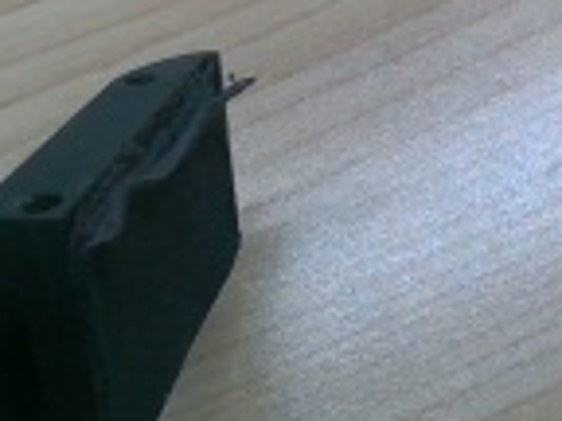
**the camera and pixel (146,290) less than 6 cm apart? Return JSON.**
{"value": false}

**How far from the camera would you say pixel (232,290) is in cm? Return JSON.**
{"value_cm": 11.7}

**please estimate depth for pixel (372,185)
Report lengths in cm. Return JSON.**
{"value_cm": 12.1}

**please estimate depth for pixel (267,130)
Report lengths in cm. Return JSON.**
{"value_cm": 12.5}

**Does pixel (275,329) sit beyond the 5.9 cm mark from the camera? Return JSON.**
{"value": true}

